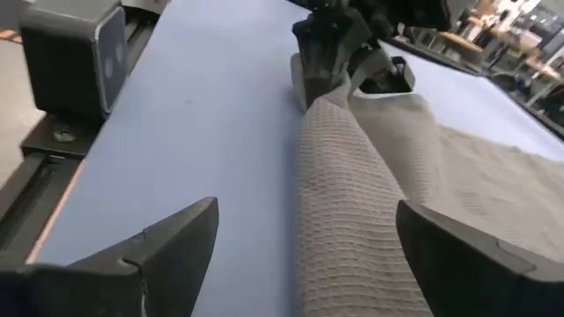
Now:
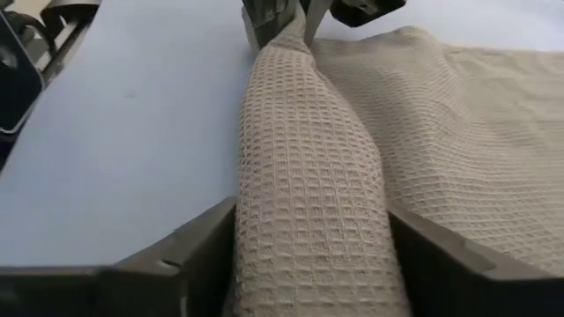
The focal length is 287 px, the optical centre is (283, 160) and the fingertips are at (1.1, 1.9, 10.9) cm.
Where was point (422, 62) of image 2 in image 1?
[424, 130]
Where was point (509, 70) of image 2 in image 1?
[471, 152]
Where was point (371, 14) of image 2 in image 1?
[383, 90]
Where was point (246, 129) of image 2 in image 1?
[310, 163]
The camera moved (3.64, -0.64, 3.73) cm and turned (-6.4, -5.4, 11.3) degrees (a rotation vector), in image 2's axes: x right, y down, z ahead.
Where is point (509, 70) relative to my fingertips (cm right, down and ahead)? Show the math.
In image 1: (471, 152)
Lens distortion: small
Without the rotation = (471, 152) rotated by (6.4, 5.4, -11.3) degrees = (507, 75)
Parallax in y = 75 - 70 = 5 px, too small to triangulate
Depth: about 23.6 cm
Right of the camera: about 18.9 cm
Down from the camera: about -7.5 cm
Offset = (right, down, depth) - fingertips = (18.9, -7.5, 23.6) - (1.1, 1.9, 10.9) = (17.8, -9.4, 12.7) cm
If I closed now, would that point be between the fingertips? no
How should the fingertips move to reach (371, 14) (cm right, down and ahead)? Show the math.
In image 1: (383, 90)
Lens distortion: small
Without the rotation = (383, 90) rotated by (6.4, 5.4, -11.3) degrees = (398, 29)
Parallax in x = 398 - 371 = 27 px
Pixels from centre = 398 - 283 = 115 px
Depth = (focal length * move right - pixels from centre * move ahead) / parallax = (287 * 3.64 - 115 * 3.73) / 27 = (1044.68 - 428.95) / 27 = 615.73 / 27 = 22.8 cm
Right of the camera = (x - centre x) * depth / focal length = (371 - 283) * 22.8 / 287 = 7.0 cm
Down from the camera = (y - centre y) * depth / focal length = (14 - 160) * 22.8 / 287 = -11.6 cm
Offset = (right, down, depth) - fingertips = (7.0, -11.6, 22.8) - (1.1, 1.9, 10.9) = (5.9, -13.5, 11.9) cm
If I closed now, would that point be between the fingertips? no
